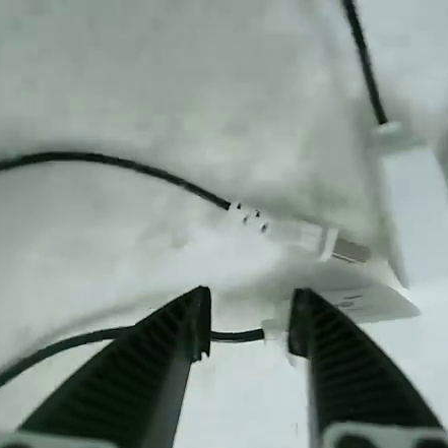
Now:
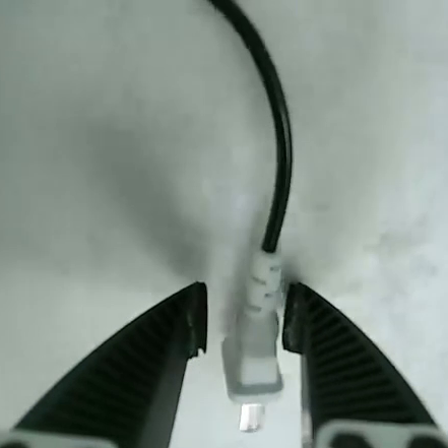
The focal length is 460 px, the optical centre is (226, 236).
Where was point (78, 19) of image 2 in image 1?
out of view
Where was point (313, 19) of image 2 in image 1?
out of view
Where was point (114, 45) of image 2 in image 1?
out of view
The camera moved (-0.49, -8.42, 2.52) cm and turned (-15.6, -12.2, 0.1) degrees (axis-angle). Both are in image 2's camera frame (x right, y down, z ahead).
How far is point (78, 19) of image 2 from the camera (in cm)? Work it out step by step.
In image 1: out of view, so can't triangulate
Estimated depth ≈ 9.4 cm
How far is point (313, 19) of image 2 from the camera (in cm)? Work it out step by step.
In image 1: out of view, so can't triangulate
Estimated depth ≈ 9.2 cm
